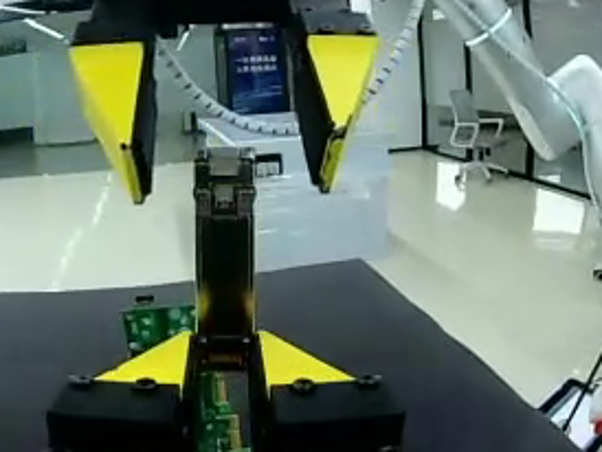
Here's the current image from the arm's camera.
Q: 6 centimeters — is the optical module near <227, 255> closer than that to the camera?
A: no
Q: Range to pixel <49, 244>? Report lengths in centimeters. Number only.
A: 292
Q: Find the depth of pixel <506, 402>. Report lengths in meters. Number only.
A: 0.41
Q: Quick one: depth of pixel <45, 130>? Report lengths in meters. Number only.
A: 4.86
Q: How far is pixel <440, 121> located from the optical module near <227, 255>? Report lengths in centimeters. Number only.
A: 594
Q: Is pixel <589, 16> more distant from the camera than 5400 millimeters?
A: no
